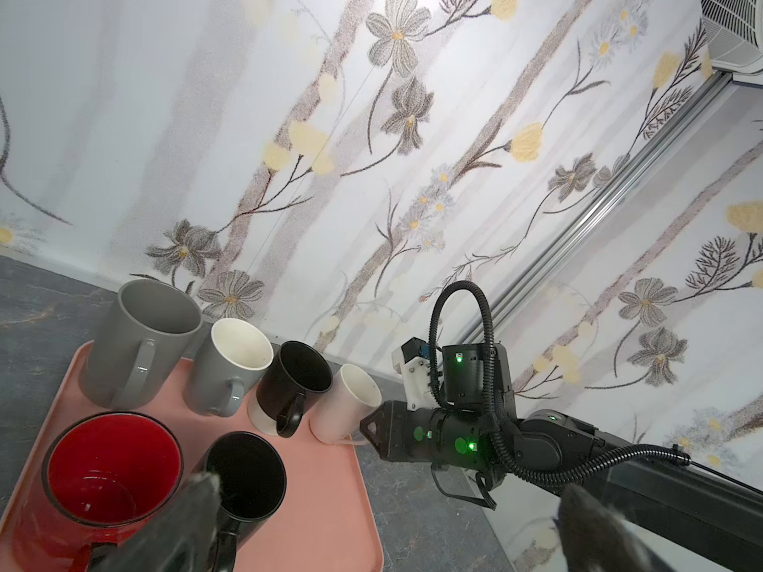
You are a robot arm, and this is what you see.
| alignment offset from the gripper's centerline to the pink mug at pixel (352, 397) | Left 4.3 cm / down 24.4 cm |
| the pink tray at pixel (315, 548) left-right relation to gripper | Left |
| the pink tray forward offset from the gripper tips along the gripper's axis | 18.1 cm |
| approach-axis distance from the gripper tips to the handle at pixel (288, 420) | 25.9 cm |
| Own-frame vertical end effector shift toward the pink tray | Down |
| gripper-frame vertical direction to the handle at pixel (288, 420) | Down |
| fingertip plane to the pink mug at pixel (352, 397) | 32.1 cm |
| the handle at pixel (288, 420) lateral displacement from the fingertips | Left 11.8 cm |
